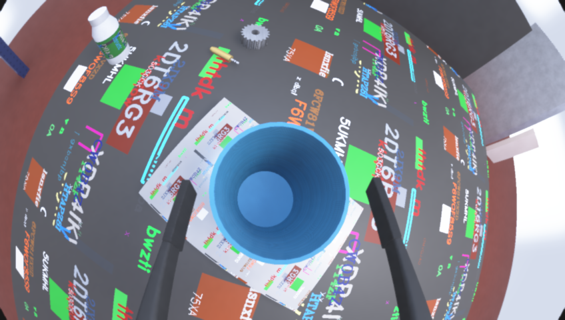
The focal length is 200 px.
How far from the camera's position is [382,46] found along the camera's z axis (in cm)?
34.5

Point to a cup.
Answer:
(279, 193)

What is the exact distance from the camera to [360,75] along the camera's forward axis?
29.7cm

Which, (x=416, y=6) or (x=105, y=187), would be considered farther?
(x=416, y=6)

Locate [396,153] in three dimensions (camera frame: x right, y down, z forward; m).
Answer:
(0.176, -0.011, 0.273)

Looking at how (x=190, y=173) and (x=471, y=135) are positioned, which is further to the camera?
(x=471, y=135)

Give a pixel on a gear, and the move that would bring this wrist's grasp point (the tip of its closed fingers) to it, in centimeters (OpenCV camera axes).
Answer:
(254, 39), offset (-3.9, -18.6, 14.0)

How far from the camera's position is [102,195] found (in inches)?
6.60

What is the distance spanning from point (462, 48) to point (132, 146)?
94.7 cm

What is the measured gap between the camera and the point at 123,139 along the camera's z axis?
0.190 metres

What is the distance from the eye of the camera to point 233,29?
0.266 m

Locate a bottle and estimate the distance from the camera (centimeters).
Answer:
(108, 36), 15.8 centimeters

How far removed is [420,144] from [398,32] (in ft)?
1.099

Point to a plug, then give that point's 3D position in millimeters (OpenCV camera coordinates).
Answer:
[223,55], at (-81, -144, 238)

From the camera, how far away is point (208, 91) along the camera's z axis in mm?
230

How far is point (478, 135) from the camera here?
1.271ft

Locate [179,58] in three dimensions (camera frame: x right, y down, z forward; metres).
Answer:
(-0.148, -0.146, 0.233)

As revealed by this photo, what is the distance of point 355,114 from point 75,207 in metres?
0.415

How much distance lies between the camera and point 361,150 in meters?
0.258

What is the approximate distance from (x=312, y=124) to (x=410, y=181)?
0.601 ft

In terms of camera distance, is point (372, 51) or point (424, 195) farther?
point (372, 51)
